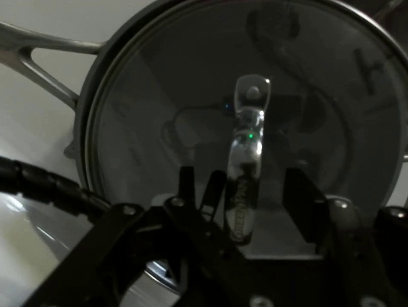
(1) Report the depth value at the point at 202,84. Tell me briefly.
Solution: Somewhere near 18.9 centimetres.
(2) What's the 3D distance the point at 288,279 to the point at 202,84? Tell me briefly.
Solution: Roughly 12.9 centimetres.
(3) The point at 356,160 vs the point at 109,48: how much deeper into the scene is the first? Tell me briefly.
Solution: Around 3.2 centimetres, I think.
(4) The point at 288,279 vs the point at 395,216: is the first one nearer the camera? Write 1 for yes and 0 for no.
Solution: 1
